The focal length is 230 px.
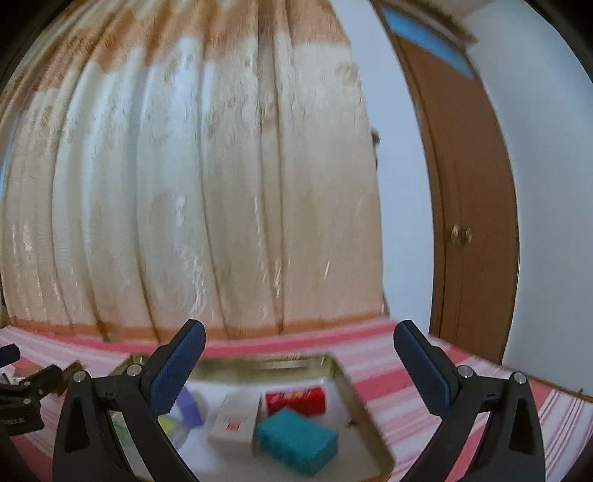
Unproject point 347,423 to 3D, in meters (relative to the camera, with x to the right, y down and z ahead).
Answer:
(0.051, 0.177, 0.187)

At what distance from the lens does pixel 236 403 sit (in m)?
0.199

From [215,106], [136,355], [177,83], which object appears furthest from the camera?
[215,106]

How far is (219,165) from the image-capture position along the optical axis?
0.413 m

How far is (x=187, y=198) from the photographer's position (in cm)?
37.4

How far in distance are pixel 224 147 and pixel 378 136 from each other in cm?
39.1

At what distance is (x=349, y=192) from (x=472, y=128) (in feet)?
2.201

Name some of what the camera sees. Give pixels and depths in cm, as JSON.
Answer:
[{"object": "teal brick", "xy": [296, 440], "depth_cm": 14.2}, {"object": "tin", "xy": [366, 419], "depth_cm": 15.7}]

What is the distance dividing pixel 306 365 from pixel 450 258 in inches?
25.65

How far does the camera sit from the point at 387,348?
367mm

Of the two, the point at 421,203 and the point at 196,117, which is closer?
the point at 196,117

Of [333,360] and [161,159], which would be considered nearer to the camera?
[333,360]

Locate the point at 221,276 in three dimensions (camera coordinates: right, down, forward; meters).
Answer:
(-0.151, 0.043, 0.428)

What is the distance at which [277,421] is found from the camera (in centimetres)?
16.7

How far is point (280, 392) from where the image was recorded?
0.698 feet

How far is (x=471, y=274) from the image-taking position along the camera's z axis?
0.696 m

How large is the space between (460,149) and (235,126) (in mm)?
806

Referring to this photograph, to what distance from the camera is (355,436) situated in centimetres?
16.7
